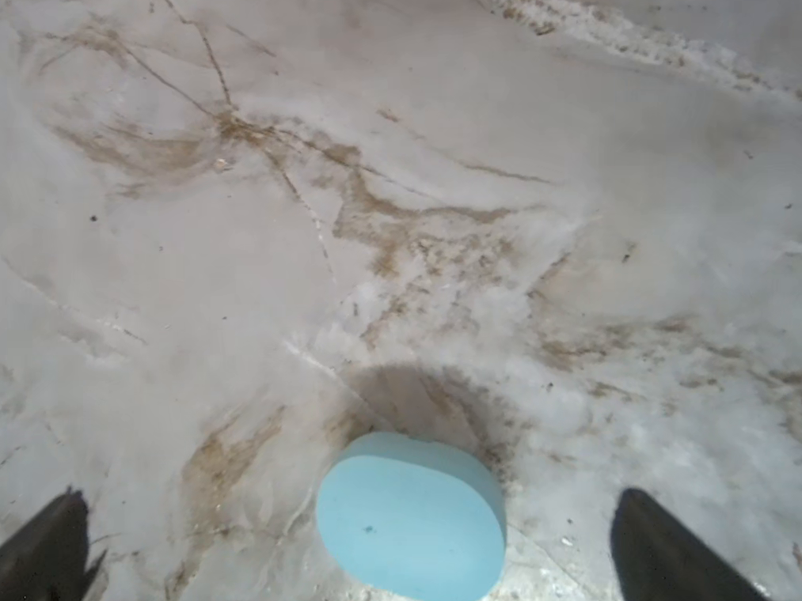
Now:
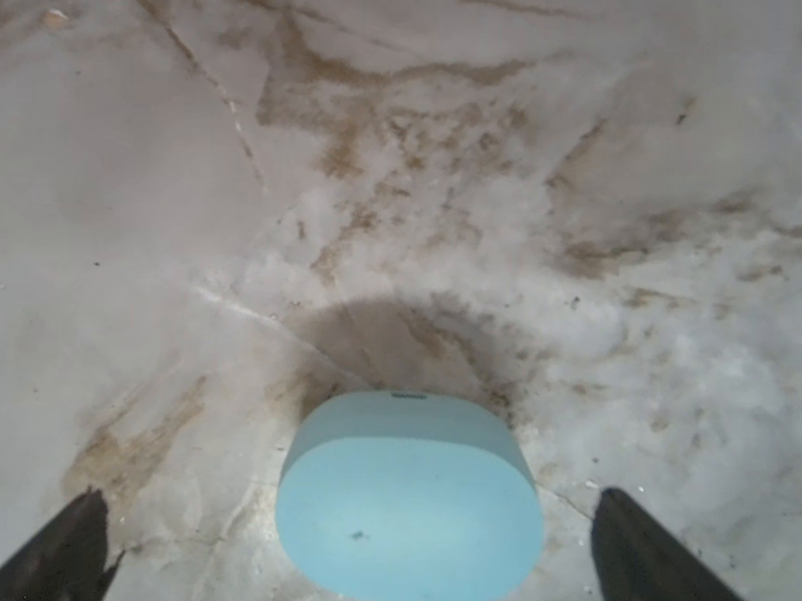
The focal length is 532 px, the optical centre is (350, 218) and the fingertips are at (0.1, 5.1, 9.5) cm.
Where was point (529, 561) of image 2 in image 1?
[507, 594]
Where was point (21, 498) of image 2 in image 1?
[156, 478]
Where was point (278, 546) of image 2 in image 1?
[322, 548]
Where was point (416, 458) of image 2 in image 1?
[415, 479]
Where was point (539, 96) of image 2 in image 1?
[521, 233]
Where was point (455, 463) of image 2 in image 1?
[444, 493]
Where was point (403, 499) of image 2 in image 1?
[404, 509]
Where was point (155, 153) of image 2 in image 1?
[268, 250]
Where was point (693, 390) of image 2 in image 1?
[649, 473]
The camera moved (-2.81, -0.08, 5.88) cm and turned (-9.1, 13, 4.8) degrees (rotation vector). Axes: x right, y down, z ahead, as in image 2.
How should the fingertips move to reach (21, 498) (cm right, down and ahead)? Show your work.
In image 1: (156, 478)
Lens distortion: small
Without the rotation = (156, 478) rotated by (9.1, -13, -4.8) degrees = (45, 422)
Disparity in y = 422 − 498 = -76 px
Pixels from centre = 422 − 218 = 204 px
Depth = (focal length × move down − pixels from centre × move ahead) ÷ disparity = (532 × (-0.08) − 204 × 5.88) ÷ (-76) = (-42.56 − 1199.52) ÷ (-76) = -1242.08 ÷ (-76) = 16.3 cm
Right of the camera ≈ -10.1 cm
Down from the camera ≈ 8.0 cm
Offset = (right, down, depth) − fingertips = (-10.1, 8.0, 16.3) − (0.1, 5.1, 9.5) = (-10.2, 2.9, 6.8) cm
Between the fingers? no
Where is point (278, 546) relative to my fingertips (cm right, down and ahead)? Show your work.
In image 1: (322, 548)
Lens distortion: small
Without the rotation = (322, 548) rotated by (9.1, -13, -4.8) degrees = (228, 455)
Disparity in y = 455 − 546 = -91 px
Pixels from centre = 455 − 218 = 237 px
Depth = (focal length × move down − pixels from centre × move ahead) ÷ disparity = (532 × (-0.08) − 237 × 5.88) ÷ (-91) = (-42.56 − 1393.56) ÷ (-91) = -1436.12 ÷ (-91) = 15.8 cm
Right of the camera ≈ -2.1 cm
Down from the camera ≈ 9.1 cm
Offset = (right, down, depth) − fingertips = (-2.1, 9.1, 15.8) − (0.1, 5.1, 9.5) = (-2.2, 4.0, 6.3) cm
Between the fingers? no
